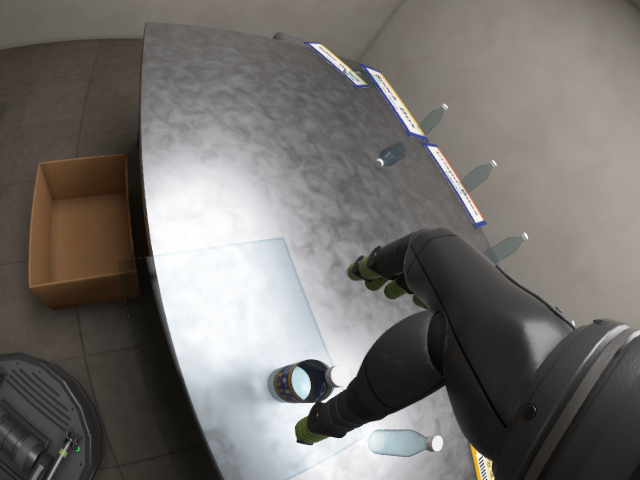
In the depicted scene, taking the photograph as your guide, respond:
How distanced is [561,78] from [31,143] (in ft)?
11.293

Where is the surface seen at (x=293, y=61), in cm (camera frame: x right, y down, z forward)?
(-12.1, -81.6, 120.9)

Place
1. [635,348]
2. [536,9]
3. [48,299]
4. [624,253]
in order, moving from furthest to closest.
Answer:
[536,9] → [624,253] → [48,299] → [635,348]

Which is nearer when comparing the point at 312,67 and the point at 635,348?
the point at 635,348

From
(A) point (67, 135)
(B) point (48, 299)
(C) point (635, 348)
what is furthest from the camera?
(A) point (67, 135)

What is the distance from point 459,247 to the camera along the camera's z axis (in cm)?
11.1

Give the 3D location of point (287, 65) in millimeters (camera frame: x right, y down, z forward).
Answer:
(-142, -764, 1163)

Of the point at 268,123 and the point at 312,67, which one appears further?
the point at 312,67

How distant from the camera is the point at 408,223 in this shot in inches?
39.22

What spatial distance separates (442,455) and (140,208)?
5.100 ft

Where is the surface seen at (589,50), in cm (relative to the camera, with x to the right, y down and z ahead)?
(191.3, -134.5, 121.1)

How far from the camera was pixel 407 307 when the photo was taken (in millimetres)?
806

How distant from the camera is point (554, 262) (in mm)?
1764

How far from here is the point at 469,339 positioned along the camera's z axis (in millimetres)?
73

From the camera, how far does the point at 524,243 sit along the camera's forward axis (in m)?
1.959

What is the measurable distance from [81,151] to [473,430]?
6.056 ft

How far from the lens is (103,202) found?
1180 mm

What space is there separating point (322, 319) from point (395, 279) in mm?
467

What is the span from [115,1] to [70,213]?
1.826m

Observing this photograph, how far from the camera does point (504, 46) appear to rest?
5.756ft

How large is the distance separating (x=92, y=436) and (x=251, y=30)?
3.060 meters

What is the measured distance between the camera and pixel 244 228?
67.8 centimetres

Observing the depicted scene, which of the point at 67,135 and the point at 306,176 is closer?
the point at 306,176
